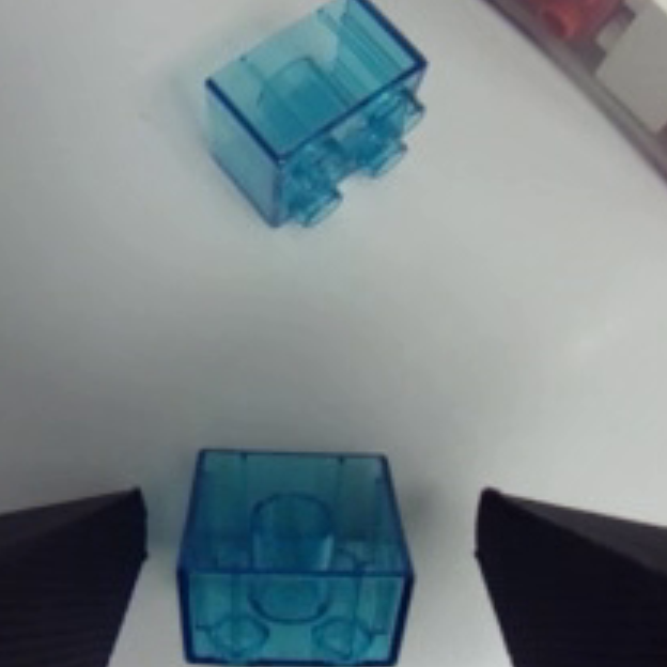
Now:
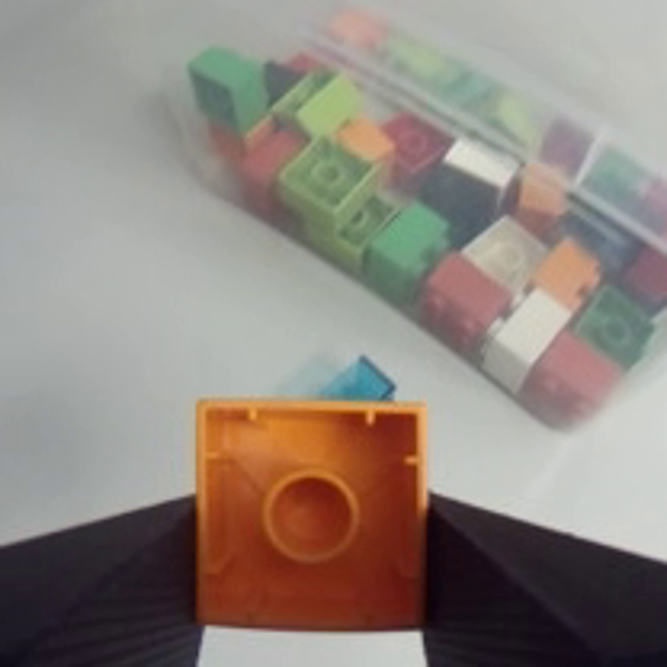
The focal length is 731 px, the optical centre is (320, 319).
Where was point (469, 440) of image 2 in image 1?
[563, 218]
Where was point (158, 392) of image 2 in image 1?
out of view
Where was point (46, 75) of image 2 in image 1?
out of view
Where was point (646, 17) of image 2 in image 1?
out of view
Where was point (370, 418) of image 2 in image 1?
moved
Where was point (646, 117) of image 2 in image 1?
out of view
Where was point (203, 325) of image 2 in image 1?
out of view
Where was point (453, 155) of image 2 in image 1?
out of view
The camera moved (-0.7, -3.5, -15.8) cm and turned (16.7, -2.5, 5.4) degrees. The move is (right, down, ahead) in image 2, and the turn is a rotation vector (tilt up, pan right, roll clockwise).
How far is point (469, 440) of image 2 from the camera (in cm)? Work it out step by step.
Same point in image 1: (563, 218)
Lens distortion: too large to triangulate
Depth ≈ 29.9 cm
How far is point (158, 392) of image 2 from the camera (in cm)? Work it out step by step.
Same point in image 1: out of view, so can't triangulate
Depth ≈ 31.0 cm
